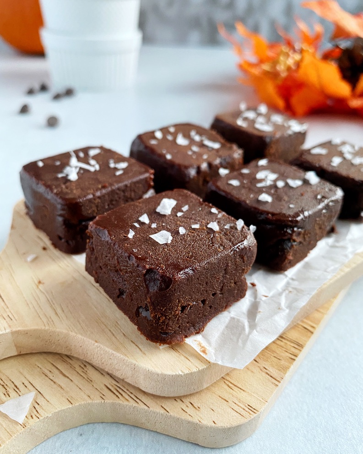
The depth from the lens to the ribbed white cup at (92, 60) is 60 cm.
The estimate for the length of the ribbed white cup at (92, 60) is 8 cm.
